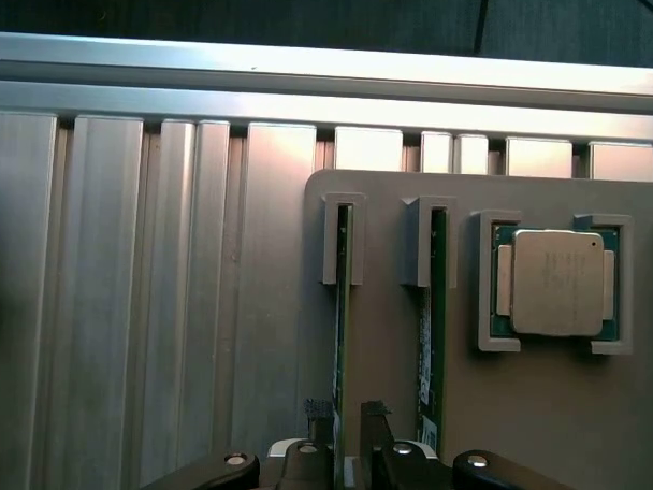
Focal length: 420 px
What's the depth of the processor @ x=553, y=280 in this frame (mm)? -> 171 mm
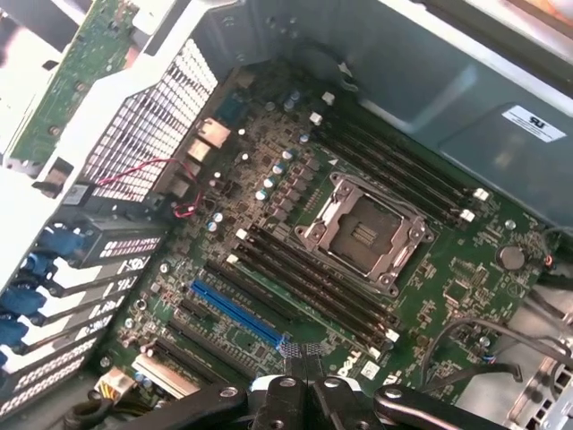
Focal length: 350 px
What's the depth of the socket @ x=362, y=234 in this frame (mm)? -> 303 mm
